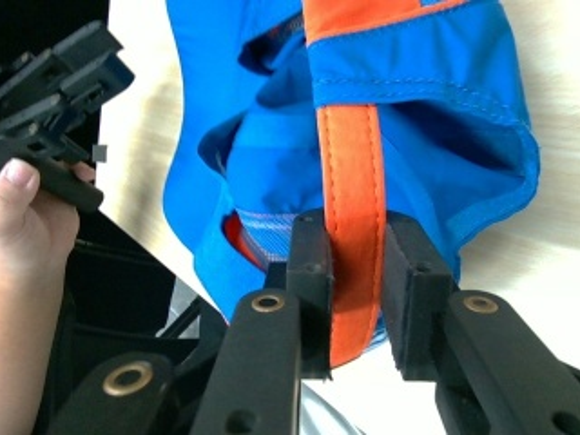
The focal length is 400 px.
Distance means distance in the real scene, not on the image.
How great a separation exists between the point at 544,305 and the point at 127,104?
40.4 cm

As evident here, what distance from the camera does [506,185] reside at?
11.3 cm

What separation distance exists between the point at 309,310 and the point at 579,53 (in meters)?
0.119

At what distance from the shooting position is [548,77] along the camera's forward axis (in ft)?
0.407

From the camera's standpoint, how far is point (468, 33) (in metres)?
0.110

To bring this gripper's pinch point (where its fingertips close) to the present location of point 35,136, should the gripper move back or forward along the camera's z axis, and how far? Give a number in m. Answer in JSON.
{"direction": "forward", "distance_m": 0.138}

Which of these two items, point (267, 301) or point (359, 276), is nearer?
point (267, 301)

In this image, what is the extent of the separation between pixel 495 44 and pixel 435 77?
17 millimetres

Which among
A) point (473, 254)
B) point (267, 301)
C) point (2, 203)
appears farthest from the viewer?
point (2, 203)

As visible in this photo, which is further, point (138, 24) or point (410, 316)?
point (138, 24)

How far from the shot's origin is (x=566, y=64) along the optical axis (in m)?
0.120

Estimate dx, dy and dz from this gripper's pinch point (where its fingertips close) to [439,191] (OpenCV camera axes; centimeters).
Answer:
(3.0, -1.5, 0.9)

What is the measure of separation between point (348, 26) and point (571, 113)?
7.7 cm

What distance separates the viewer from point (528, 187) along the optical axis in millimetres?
111

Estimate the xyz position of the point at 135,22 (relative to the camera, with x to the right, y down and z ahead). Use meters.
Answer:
(-0.149, -0.189, 0.390)

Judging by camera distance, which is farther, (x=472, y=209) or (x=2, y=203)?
(x=2, y=203)

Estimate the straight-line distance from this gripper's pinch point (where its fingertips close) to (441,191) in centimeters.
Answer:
3.4

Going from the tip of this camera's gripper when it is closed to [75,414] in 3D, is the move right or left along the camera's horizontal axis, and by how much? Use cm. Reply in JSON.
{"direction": "left", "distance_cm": 4.5}

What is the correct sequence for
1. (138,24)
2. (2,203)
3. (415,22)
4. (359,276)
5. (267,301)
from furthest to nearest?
(138,24)
(2,203)
(415,22)
(359,276)
(267,301)

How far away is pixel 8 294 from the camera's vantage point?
1.096 feet

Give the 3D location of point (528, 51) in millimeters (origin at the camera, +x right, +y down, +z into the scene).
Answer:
(81, -57, 128)

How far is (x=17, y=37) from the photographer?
3.007 feet

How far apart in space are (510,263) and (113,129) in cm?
42.8

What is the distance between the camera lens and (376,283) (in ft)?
0.312

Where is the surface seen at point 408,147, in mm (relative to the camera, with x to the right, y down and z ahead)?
(40, -23, 129)

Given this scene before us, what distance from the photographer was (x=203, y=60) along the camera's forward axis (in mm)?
265

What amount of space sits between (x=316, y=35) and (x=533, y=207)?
0.092m
